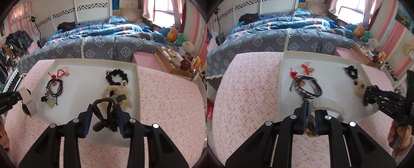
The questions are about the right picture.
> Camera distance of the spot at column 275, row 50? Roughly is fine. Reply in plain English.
The distance between the lens and the spot at column 275, row 50 is 0.51 meters.
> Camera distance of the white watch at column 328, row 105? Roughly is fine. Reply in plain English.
The distance between the lens and the white watch at column 328, row 105 is 0.10 meters.
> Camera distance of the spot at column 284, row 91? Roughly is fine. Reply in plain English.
The distance between the lens and the spot at column 284, row 91 is 0.20 meters.
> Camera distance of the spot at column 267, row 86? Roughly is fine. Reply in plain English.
The distance between the lens and the spot at column 267, row 86 is 0.20 meters.
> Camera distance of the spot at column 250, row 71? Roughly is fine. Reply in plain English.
The distance between the lens and the spot at column 250, row 71 is 0.21 meters.
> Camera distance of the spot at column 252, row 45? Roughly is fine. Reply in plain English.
The distance between the lens and the spot at column 252, row 45 is 0.40 meters.
